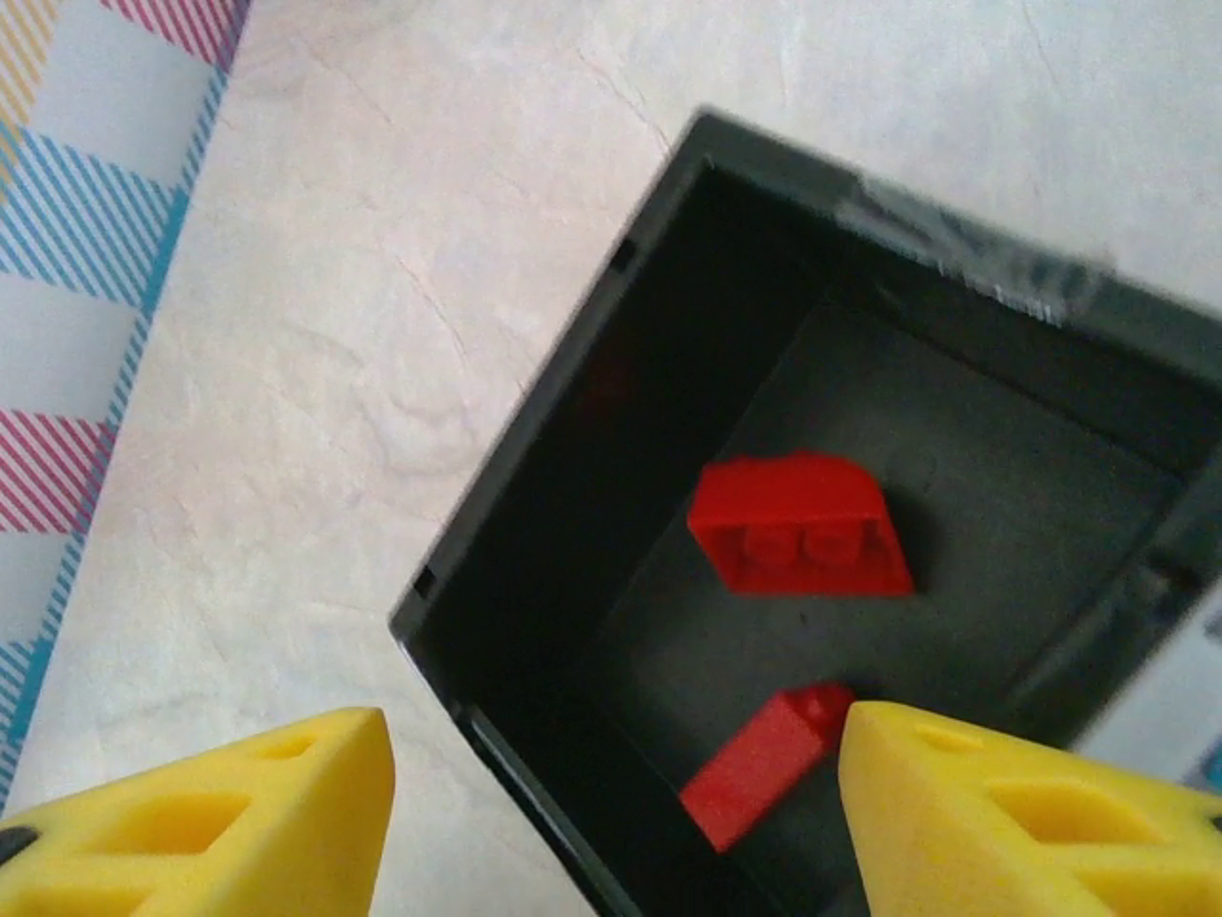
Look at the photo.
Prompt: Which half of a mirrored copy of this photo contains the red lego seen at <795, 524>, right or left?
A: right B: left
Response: B

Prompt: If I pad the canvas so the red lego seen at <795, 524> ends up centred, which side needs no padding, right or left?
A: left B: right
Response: A

